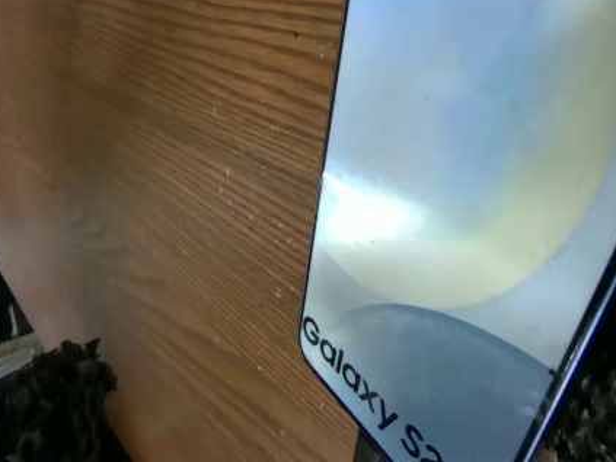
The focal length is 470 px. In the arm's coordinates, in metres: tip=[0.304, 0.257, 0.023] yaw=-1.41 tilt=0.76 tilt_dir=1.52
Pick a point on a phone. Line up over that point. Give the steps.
Phone: pixel (541, 51)
Where the gripper would land: (413, 318)
Error right in the picture: about 0.023 m
Error up in the picture: about 0.061 m
Picture right, in the arm's axes = (cos(yaw), sin(yaw)) = (cos(-1.41), sin(-1.41)) = (0.160, -0.987)
Picture up, in the arm's axes = (-sin(yaw), cos(yaw)) = (0.987, 0.160)
Move = error right * picture right + error up * picture up = 0.023 * (0.160, -0.987) + 0.061 * (0.987, 0.160) = (0.064, -0.013) m
New position = tip + move = (0.304, 0.257) + (0.064, -0.013) = (0.368, 0.244) m
Distance to move = sqrt(0.064^2 + (-0.013)^2) = 0.065 m
Lined up before the move (within 0.02 m)? 0.065 >= 0.02, so no
